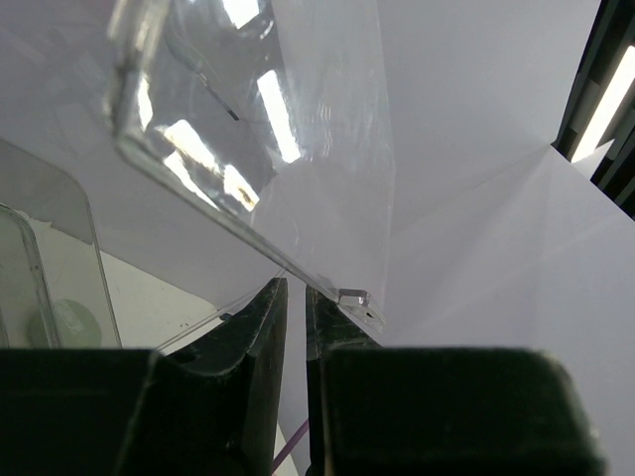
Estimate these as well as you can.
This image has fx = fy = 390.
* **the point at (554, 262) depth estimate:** 89 cm
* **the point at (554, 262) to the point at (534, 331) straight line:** 17 cm
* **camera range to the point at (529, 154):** 101 cm
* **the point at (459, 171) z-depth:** 93 cm
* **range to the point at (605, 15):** 200 cm
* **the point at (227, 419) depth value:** 6 cm
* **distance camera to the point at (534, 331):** 86 cm
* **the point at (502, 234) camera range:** 95 cm
